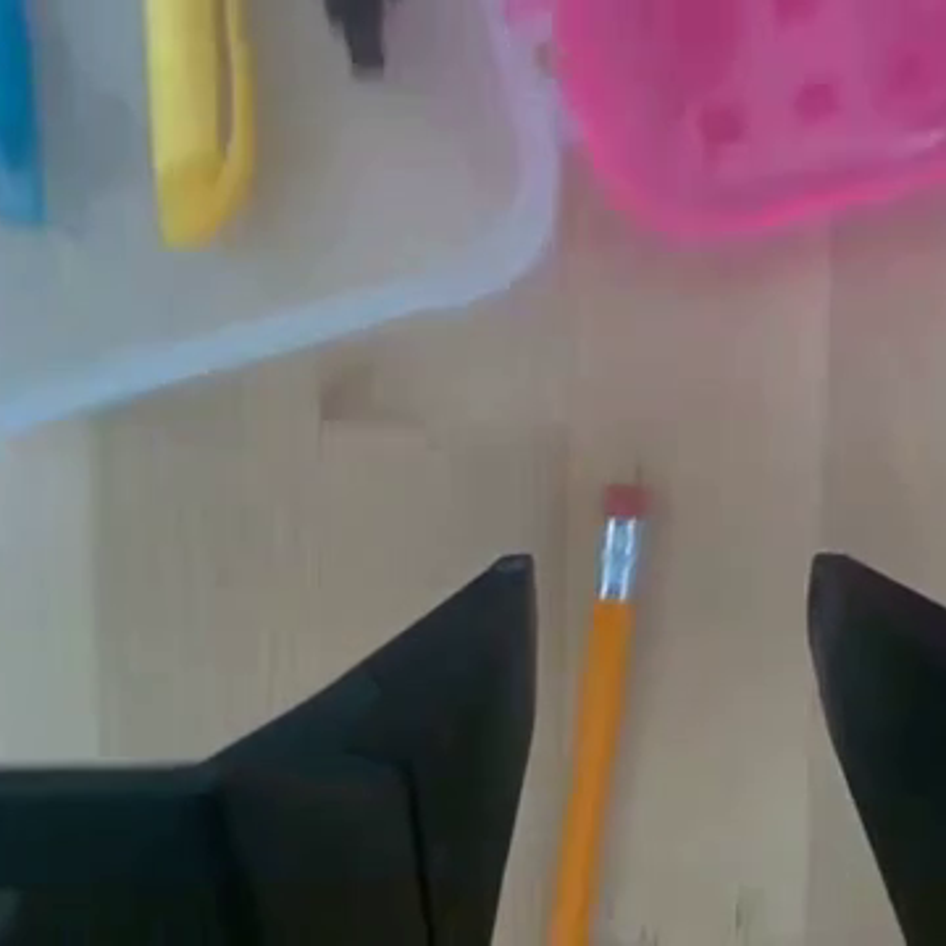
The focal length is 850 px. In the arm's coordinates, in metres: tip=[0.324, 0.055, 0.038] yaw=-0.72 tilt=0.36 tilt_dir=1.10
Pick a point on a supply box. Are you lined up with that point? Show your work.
Supply box: at (148, 250)
Where the gripper would land: (674, 570)
Error right in the image ≈ -0.096 m
Error up in the image ≈ 0.059 m
Image right, in the arm's axes = (cos(yaw), sin(yaw)) = (cos(-0.72), sin(-0.72)) = (0.752, -0.659)
Image up, in the arm's axes = (-sin(yaw), cos(yaw)) = (0.659, 0.752)
Move = error right * image right + error up * image up = -0.096 * (0.752, -0.659) + 0.059 * (0.659, 0.752) = (-0.033, 0.108) m
New position = tip + move = (0.324, 0.055) + (-0.033, 0.108) = (0.291, 0.163) m
Distance to move = sqrt((-0.033)^2 + 0.108^2) = 0.113 m
Lined up (within 0.02 m)? 0.113 >= 0.02, so no
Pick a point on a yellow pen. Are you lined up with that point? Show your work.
Yellow pen: at (195, 111)
Where the gripper would land: (674, 570)
Error right in the image ≈ -0.079 m
Error up in the image ≈ 0.078 m
Image right, in the arm's axes = (cos(yaw), sin(yaw)) = (cos(-0.72), sin(-0.72)) = (0.752, -0.659)
Image up, in the arm's axes = (-sin(yaw), cos(yaw)) = (0.659, 0.752)
Move = error right * image right + error up * image up = -0.079 * (0.752, -0.659) + 0.078 * (0.659, 0.752) = (-0.008, 0.111) m
New position = tip + move = (0.324, 0.055) + (-0.008, 0.111) = (0.316, 0.166) m
Distance to move = sqrt((-0.008)^2 + 0.111^2) = 0.111 m
Lined up (within 0.02 m)? 0.111 >= 0.02, so no
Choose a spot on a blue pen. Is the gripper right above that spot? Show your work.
Blue pen: at (1, 111)
Where the gripper would land: (674, 570)
Error right in the image ≈ -0.121 m
Error up in the image ≈ 0.083 m
Image right, in the arm's axes = (cos(yaw), sin(yaw)) = (cos(-0.72), sin(-0.72)) = (0.752, -0.659)
Image up, in the arm's axes = (-sin(yaw), cos(yaw)) = (0.659, 0.752)
Move = error right * image right + error up * image up = -0.121 * (0.752, -0.659) + 0.083 * (0.659, 0.752) = (-0.036, 0.142) m
New position = tip + move = (0.324, 0.055) + (-0.036, 0.142) = (0.288, 0.197) m
Distance to move = sqrt((-0.036)^2 + 0.142^2) = 0.146 m
Lined up (within 0.02 m)? 0.146 >= 0.02, so no
